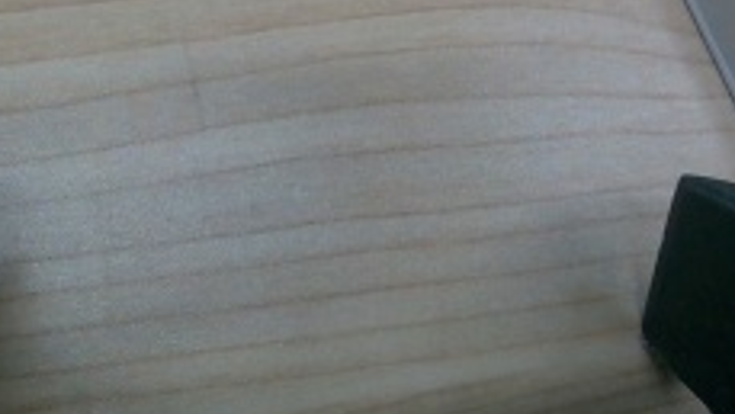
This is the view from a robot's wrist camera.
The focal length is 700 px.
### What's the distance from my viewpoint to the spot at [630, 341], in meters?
0.104 m

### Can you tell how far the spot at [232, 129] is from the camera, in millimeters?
107 mm

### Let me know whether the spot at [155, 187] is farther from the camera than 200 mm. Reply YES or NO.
NO

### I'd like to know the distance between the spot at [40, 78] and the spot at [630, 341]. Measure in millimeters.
96 mm

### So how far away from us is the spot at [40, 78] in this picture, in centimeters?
10.4 cm

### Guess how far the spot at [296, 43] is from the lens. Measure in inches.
4.5 in

